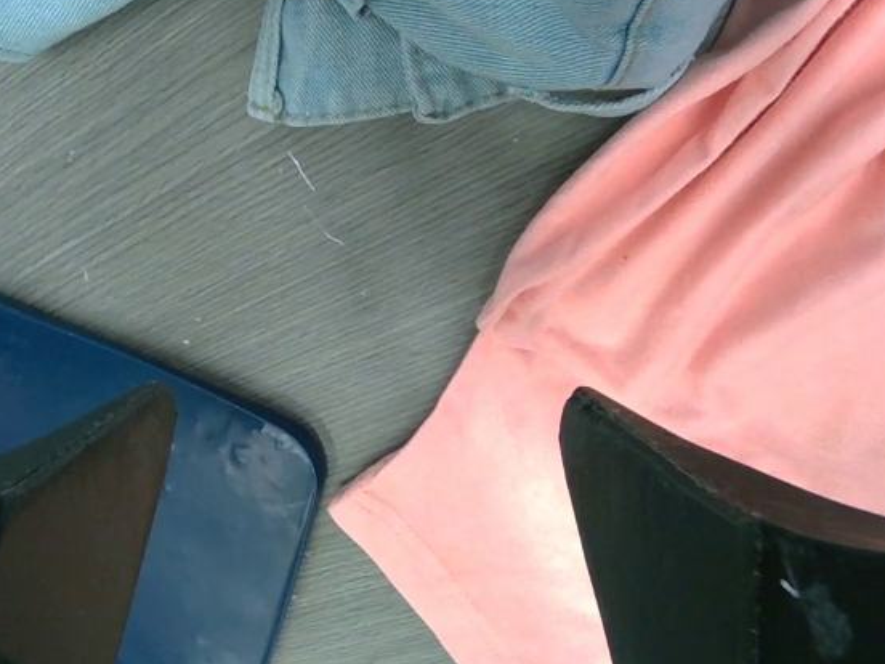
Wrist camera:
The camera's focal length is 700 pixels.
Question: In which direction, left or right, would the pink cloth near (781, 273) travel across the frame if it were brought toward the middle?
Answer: Left

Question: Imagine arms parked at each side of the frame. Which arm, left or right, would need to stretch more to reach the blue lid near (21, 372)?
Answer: Right

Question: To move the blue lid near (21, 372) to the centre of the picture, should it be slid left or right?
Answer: Right

